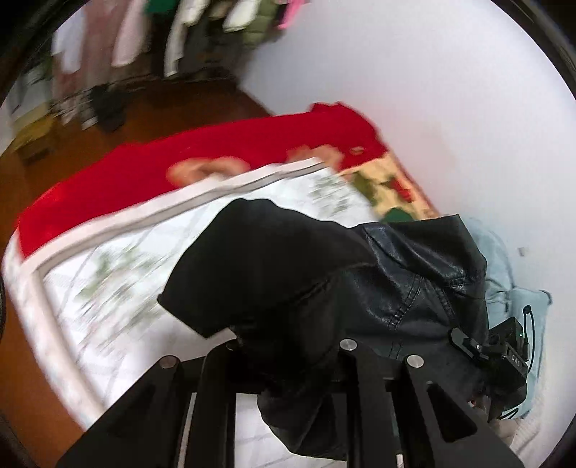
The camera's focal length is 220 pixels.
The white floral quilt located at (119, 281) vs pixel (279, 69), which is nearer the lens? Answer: The white floral quilt located at (119, 281)
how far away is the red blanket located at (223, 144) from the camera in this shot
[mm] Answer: 453 millimetres
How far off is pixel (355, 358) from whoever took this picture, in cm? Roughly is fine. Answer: 7 centimetres
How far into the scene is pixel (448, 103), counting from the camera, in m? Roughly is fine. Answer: 0.85 metres
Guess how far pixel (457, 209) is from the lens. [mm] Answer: 1172 millimetres
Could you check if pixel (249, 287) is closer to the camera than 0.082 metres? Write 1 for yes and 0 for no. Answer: 1
